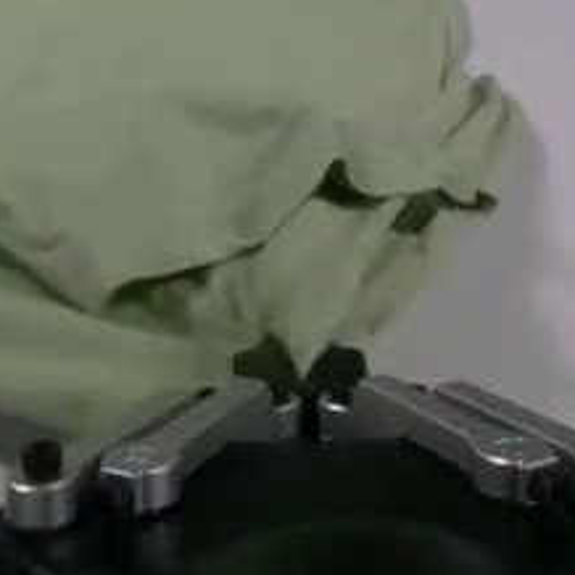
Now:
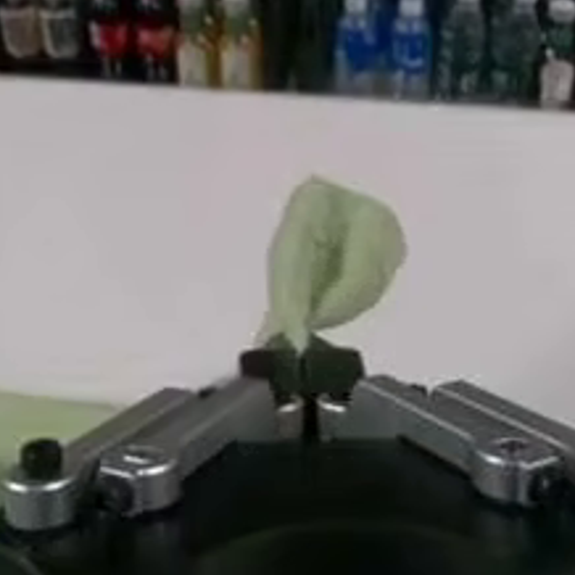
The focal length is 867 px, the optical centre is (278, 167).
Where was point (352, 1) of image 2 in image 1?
out of view
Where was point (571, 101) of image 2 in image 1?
out of view
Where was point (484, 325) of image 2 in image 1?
[502, 28]
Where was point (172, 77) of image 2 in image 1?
out of view
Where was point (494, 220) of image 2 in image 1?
out of view
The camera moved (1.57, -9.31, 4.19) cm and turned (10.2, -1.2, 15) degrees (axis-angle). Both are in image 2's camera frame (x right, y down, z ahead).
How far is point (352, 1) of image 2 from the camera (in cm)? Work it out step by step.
In image 1: out of view, so can't triangulate
Depth ≈ 129.8 cm
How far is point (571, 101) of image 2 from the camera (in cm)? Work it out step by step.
In image 1: out of view, so can't triangulate
Depth ≈ 130.7 cm
